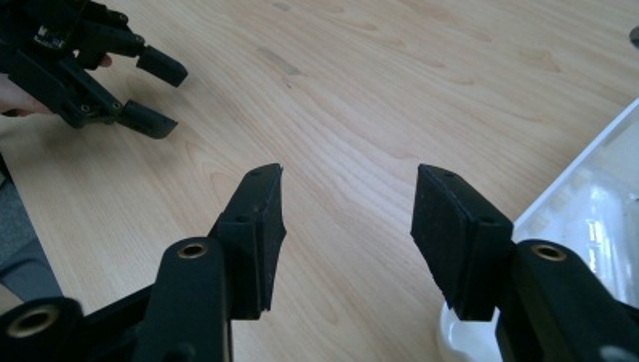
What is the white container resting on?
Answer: The wood-grain table.
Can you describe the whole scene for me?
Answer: A pair of black gripper jaws is open over a light wood-grain tabletop, with a white plastic container at the right. At the upper left, another black gripper reaches in, with part of a hand visible beside it. A bit of grey floor shows past the table's edge at the lower left.
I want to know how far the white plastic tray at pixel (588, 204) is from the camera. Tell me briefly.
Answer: Estimated at 23.7 centimeters.
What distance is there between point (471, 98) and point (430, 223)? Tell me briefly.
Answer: I get 24.3 centimeters.
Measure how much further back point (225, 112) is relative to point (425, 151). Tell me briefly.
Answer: I'd say 4.4 centimeters.
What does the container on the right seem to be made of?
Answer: It seems to be made of smooth white plastic.
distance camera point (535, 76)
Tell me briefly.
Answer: The depth is 30.5 centimeters.
